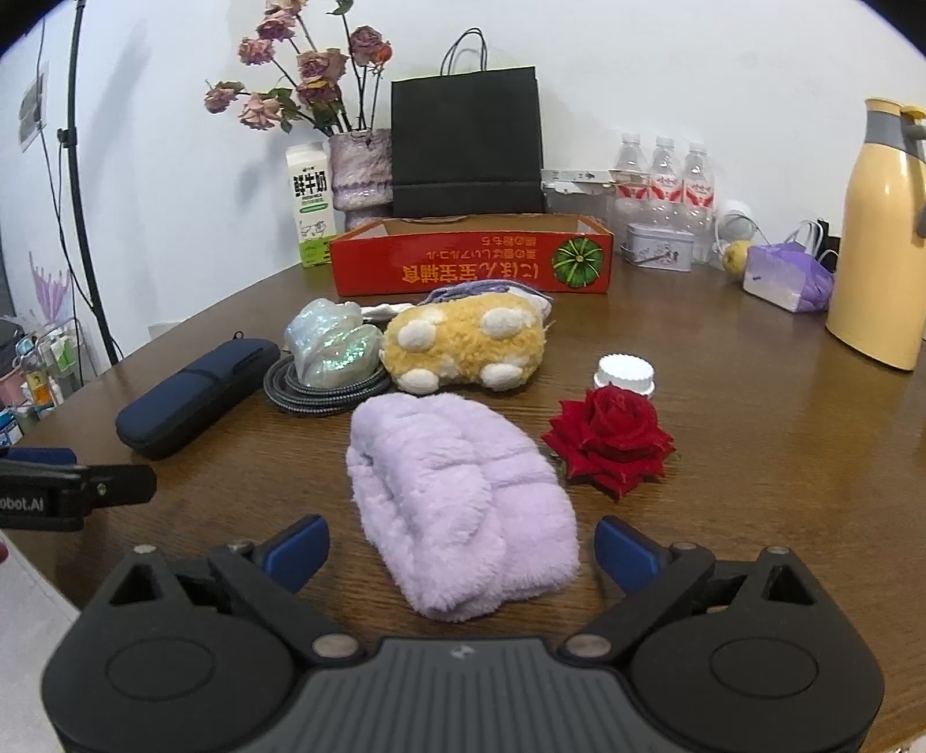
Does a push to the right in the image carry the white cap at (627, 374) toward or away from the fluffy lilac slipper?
Away from.
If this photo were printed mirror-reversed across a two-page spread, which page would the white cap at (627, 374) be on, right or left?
Left.
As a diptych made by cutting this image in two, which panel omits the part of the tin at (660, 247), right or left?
Left.
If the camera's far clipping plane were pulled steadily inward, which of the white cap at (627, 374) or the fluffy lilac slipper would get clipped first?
The white cap.
